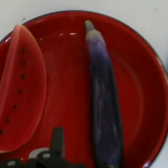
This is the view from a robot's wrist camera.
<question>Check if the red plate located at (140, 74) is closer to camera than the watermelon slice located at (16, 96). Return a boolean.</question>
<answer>False</answer>
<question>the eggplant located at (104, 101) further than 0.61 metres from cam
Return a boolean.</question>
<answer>False</answer>
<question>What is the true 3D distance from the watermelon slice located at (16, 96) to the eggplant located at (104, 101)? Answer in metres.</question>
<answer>0.10</answer>
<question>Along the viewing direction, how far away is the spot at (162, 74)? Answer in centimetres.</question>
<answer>34</answer>
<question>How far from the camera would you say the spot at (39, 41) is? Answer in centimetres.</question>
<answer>39</answer>
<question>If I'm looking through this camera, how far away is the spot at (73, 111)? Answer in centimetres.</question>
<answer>36</answer>
